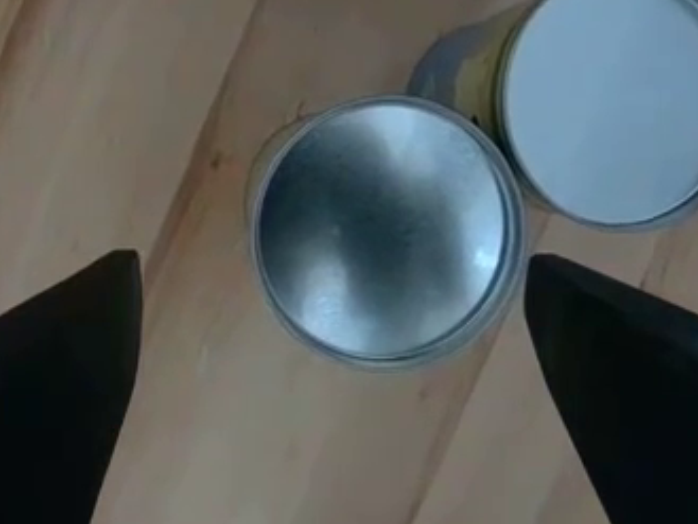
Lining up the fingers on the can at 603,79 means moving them 7 cm right and 2 cm up.
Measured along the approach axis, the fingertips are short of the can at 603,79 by 7 cm.
